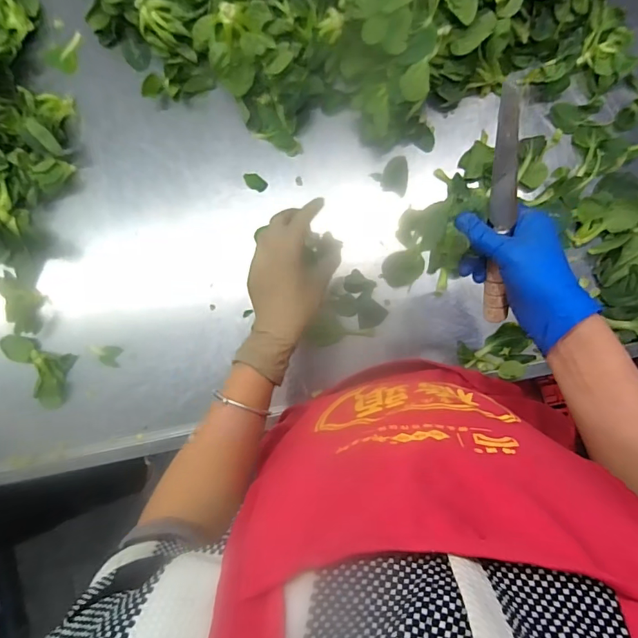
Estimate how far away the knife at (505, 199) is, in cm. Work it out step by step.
Edges: (513, 77), (496, 323)
Physical size across the line of sight ~ 22.0 cm
Apparent size = sqrt((513 - 496)**2 + (323 - 77)**2) = 247 px
Focal length ~ 440 px
Depth = focal length * physical size / apparent size = 440 * 22.0 / 247 = 39.2 cm
